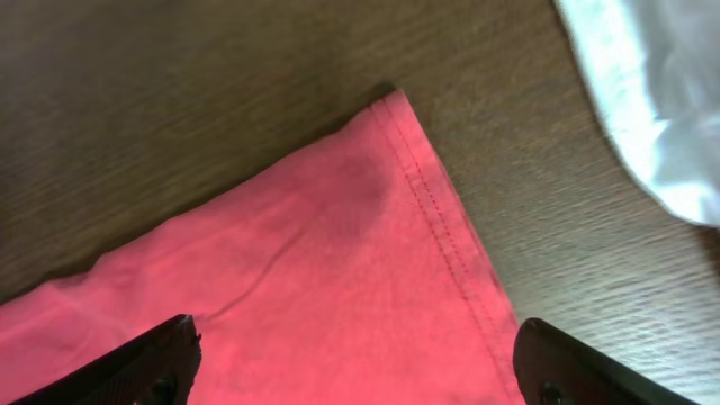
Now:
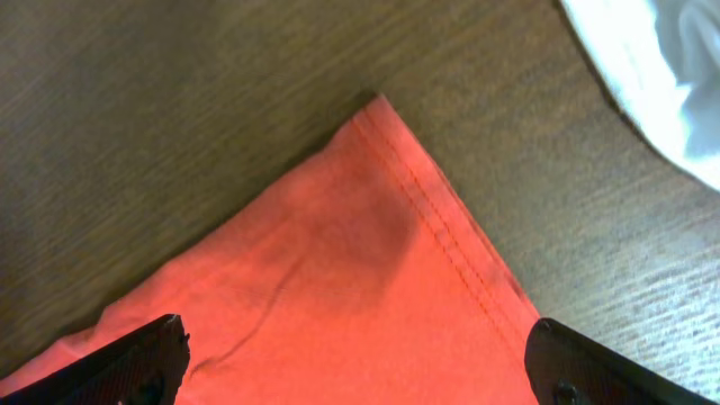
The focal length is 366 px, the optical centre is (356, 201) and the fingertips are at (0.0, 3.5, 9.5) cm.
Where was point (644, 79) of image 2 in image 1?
[628, 110]
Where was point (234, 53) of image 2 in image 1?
[265, 29]
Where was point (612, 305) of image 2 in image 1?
[575, 306]
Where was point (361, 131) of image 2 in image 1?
[377, 118]
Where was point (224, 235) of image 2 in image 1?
[231, 199]
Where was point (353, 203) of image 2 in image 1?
[360, 183]
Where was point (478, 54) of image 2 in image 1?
[491, 66]
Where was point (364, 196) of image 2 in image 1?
[371, 179]
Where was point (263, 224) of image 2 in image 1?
[271, 193]
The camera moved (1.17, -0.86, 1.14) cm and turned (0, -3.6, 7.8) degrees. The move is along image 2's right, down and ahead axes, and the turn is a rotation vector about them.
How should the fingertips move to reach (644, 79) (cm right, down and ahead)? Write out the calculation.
Same point in image 1: (628, 110)
Lens distortion: small
With the camera's turn undone = (628, 110) rotated by (0, 3.6, -7.8) degrees = (649, 66)
Disparity in y = 66 - 79 = -13 px
Pixels from centre = 66 - 201 = -135 px
Depth = (focal length · move down - pixels from centre · move ahead) / disparity = (366 · (-0.86) - (-135) · 1.14) / (-13) = (-314.76 - (-153.9)) / (-13) = -160.86 / (-13) = 12.4 cm
Right of the camera ≈ 9.9 cm
Down from the camera ≈ -4.2 cm
From the fingertips = (right, down, depth) - fingertips = (9.9, -4.2, 12.4) - (0.0, 3.5, 9.5) = (9.9, -7.7, 2.9) cm
Between the fingers? no
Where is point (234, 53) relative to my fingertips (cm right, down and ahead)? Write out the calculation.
Same point in image 1: (265, 29)
Lens distortion: small
With the camera's turn undone = (265, 29) rotated by (0, 3.6, -7.8) degrees = (267, 44)
Disparity in x = 267 - 234 = 33 px
Pixels from centre = 267 - 356 = -89 px
Depth = (focal length · move right - pixels from centre · move ahead) / disparity = (366 · 1.17 - (-89) · 1.14) / 33 = (428.22 - (-101.46)) / 33 = 529.68 / 33 = 16.1 cm
Right of the camera = (x - centre x) · depth / focal length = (234 - 356) · 16.1 / 366 = -5.4 cm
Down from the camera = (y - centre y) · depth / focal length = (53 - 201) · 16.1 / 366 = -6.5 cm
From the fingertips = (right, down, depth) - fingertips = (-5.4, -6.5, 16.1) - (0.0, 3.5, 9.5) = (-5.4, -10.0, 6.6) cm
Between the fingers? no
